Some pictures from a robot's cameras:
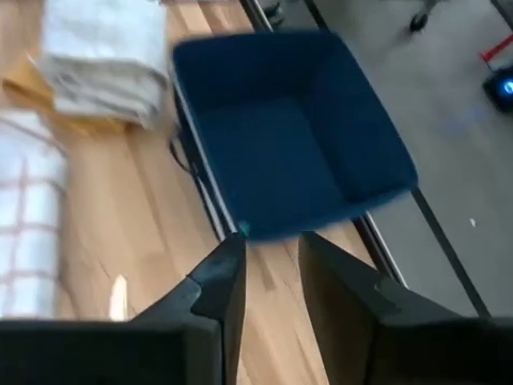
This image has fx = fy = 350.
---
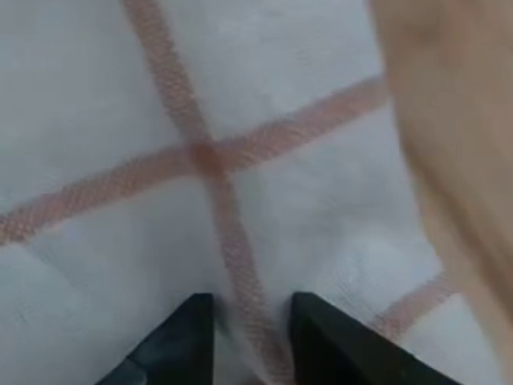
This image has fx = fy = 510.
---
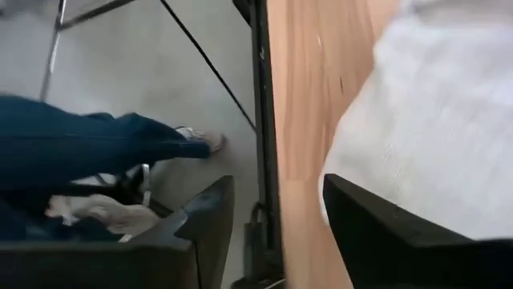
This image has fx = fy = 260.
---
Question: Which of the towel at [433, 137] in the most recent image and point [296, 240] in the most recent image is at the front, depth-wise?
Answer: the towel at [433, 137] in the most recent image

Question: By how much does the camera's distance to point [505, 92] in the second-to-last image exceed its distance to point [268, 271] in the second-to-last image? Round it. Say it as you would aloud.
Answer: three centimetres

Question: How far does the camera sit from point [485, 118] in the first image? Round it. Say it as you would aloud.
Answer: two hundred twenty-nine centimetres

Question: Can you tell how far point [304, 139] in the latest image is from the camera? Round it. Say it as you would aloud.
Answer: twenty-three centimetres

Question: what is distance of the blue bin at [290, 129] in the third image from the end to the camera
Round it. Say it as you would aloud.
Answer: sixty-one centimetres

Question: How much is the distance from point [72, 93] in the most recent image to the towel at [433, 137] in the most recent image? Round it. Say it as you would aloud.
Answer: one hundred ninety-five centimetres

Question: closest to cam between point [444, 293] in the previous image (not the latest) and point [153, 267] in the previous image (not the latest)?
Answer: point [153, 267] in the previous image (not the latest)

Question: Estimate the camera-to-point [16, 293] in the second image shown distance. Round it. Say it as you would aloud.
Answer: ten centimetres

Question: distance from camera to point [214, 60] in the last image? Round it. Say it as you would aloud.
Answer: one hundred twenty-two centimetres

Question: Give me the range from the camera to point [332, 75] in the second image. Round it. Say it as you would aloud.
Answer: twelve centimetres

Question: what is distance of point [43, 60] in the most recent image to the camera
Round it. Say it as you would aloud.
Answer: one hundred eighty centimetres

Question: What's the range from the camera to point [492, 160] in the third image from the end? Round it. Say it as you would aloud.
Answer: two hundred fourteen centimetres

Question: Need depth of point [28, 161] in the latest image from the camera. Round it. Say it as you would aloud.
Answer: fifty-seven centimetres

